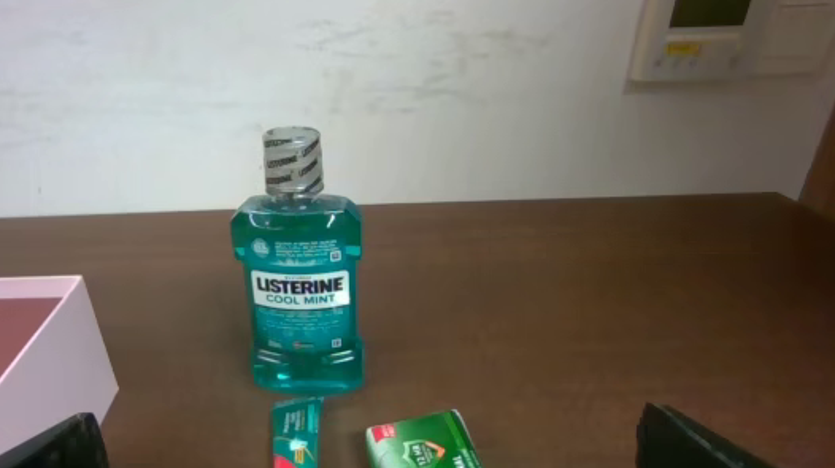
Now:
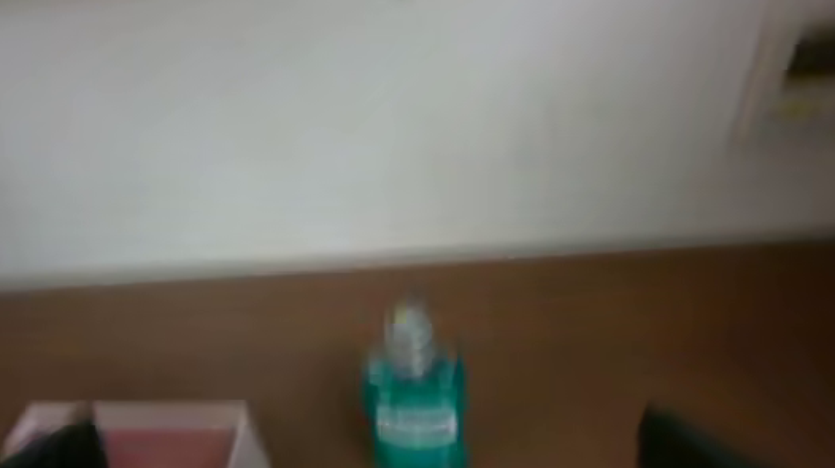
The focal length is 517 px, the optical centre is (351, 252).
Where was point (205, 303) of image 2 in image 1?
[70, 241]
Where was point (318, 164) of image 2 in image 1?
[214, 87]
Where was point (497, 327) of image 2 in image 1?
[404, 258]
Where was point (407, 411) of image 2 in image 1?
[287, 261]
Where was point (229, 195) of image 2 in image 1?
[110, 121]
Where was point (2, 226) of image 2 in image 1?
out of view
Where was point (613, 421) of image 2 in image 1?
[528, 330]
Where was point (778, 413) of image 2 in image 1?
[691, 319]
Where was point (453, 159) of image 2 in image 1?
[359, 90]
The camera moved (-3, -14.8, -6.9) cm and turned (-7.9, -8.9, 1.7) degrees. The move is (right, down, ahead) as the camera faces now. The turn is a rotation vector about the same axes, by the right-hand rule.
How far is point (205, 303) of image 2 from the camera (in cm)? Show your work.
In image 1: (70, 241)
Lens distortion: small
Corrected for the turn = (70, 241) rotated by (7.9, 8.9, -1.7) degrees = (163, 179)
Parallax in y = 179 - 303 = -124 px
Pixels from centre = 179 - 252 = -73 px
Depth = (focal length * move down - pixels from centre * move ahead) / parallax = (517 * (-14.8) - (-73) * (-6.9)) / (-124) = (-7651.6 - 503.7) / (-124) = -8155.3 / (-124) = 65.8 cm
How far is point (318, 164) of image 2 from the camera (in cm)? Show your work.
In image 1: (214, 87)
Lens distortion: small
Corrected for the turn = (214, 87) rotated by (7.9, 8.9, -1.7) degrees = (286, 14)
Parallax in y = 14 - 164 = -150 px
Pixels from centre = 14 - 252 = -238 px
Depth = (focal length * move down - pixels from centre * move ahead) / parallax = (517 * (-14.8) - (-238) * (-6.9)) / (-150) = (-7651.6 - 1642.2) / (-150) = -9293.8 / (-150) = 62.0 cm
